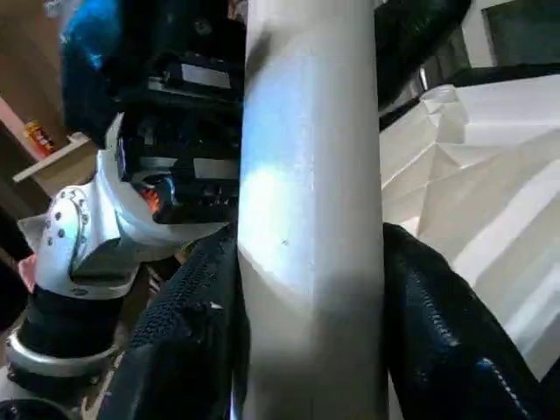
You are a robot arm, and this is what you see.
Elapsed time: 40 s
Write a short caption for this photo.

A smooth white cylinder up close between dark gripper fingers.

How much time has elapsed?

40 seconds

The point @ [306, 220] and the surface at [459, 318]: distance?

It's about 1.4 inches.

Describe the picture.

A white cylindrical object stands upright between black gripper fingers, with white and black robot parts on the left and creased pale paper-like material on the right.

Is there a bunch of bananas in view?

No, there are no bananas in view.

